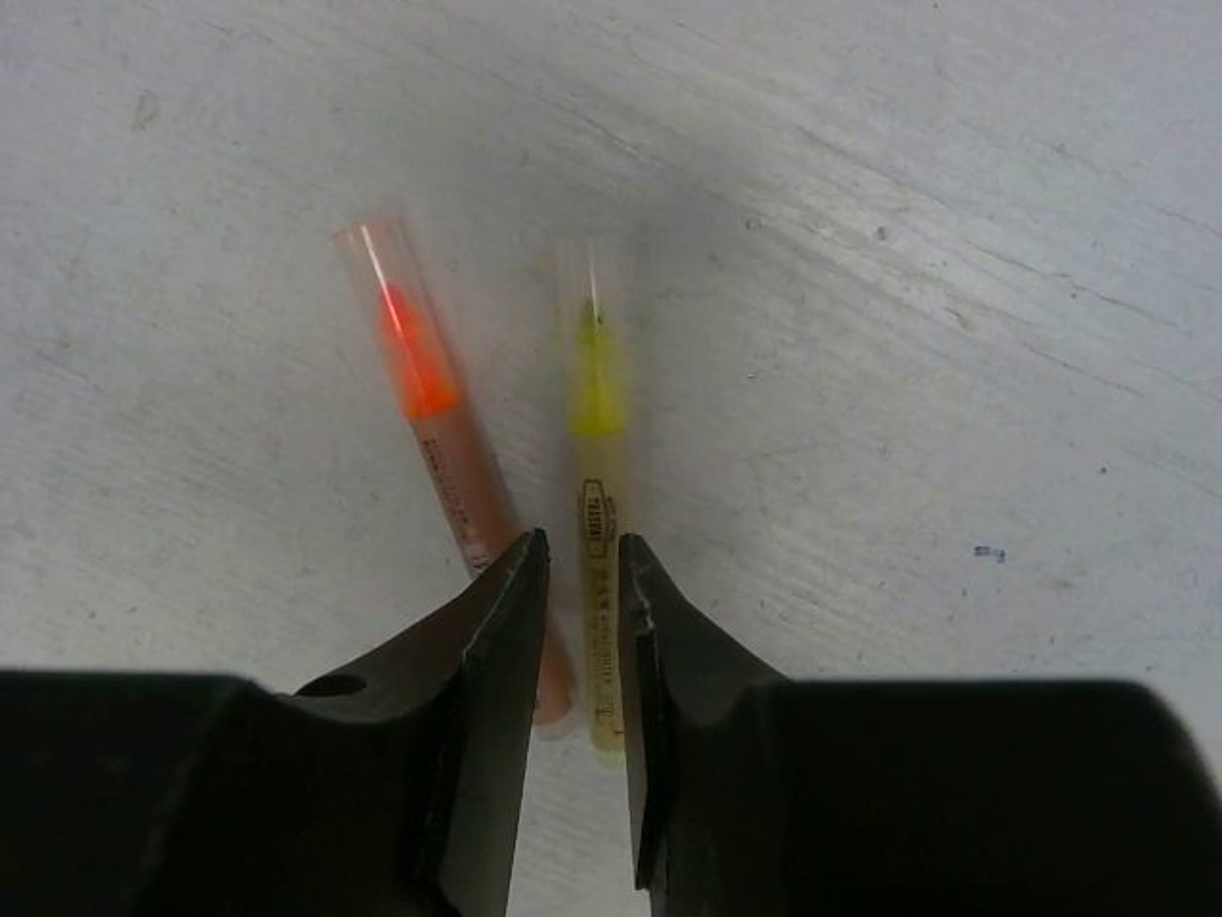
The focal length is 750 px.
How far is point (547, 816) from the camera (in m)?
0.191
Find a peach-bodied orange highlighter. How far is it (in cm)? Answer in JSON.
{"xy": [375, 249], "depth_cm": 15.0}
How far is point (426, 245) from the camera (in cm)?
15.0
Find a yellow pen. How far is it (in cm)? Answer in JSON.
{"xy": [587, 262], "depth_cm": 14.8}
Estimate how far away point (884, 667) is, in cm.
17.0
